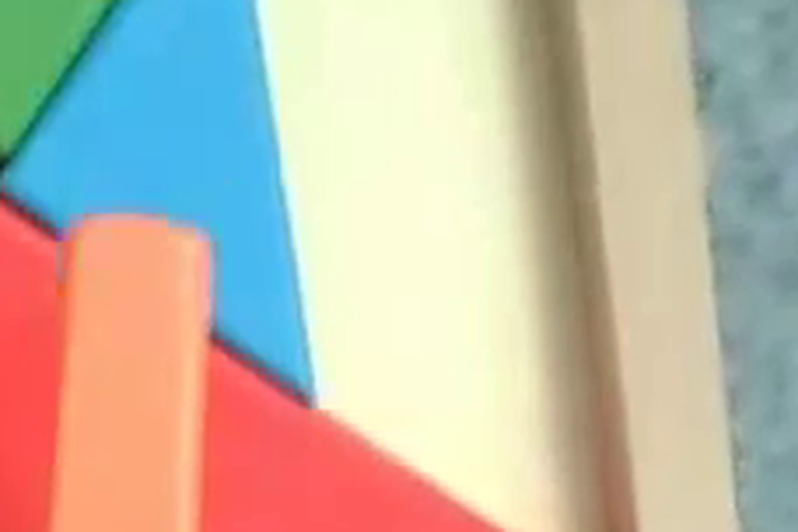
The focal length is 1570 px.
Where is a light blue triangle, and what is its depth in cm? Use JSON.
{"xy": [155, 124], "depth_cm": 13.4}
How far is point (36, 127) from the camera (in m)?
0.13
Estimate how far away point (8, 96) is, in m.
0.13
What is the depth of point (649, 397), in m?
0.14
